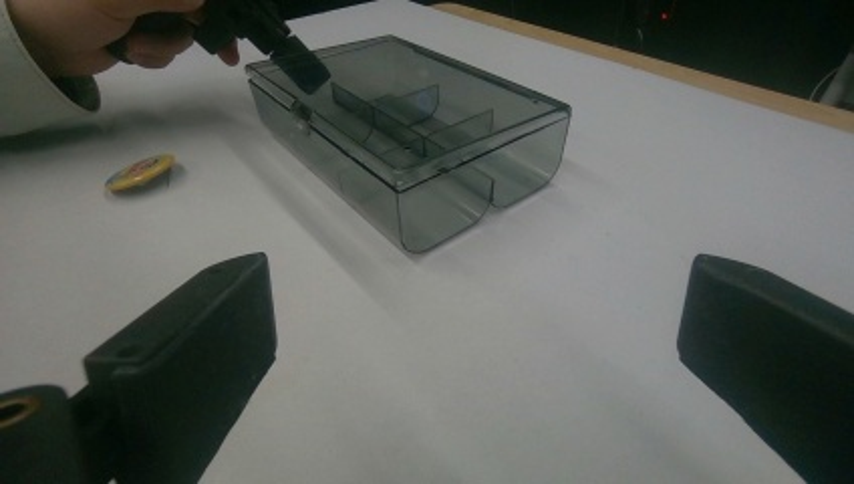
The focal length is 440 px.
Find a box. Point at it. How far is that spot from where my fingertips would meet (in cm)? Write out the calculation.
Where the fingertips would meet: at (461, 267), depth ≈ 11.2 cm
Box: at (476, 150), depth ≈ 22.1 cm
Forward = object depth − fingertip depth = 22.1 − 11.2 = 10.9 cm
Right of the fingertips ≈ 1.6 cm
Down from the fingertips ≈ -5.3 cm
Total distance = √(forward² + right² + down²) = √(10.9² + 1.6² + (-5.3)²) = 12.2 cm
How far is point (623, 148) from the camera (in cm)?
31.1
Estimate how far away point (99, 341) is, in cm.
19.3
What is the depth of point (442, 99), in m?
0.328
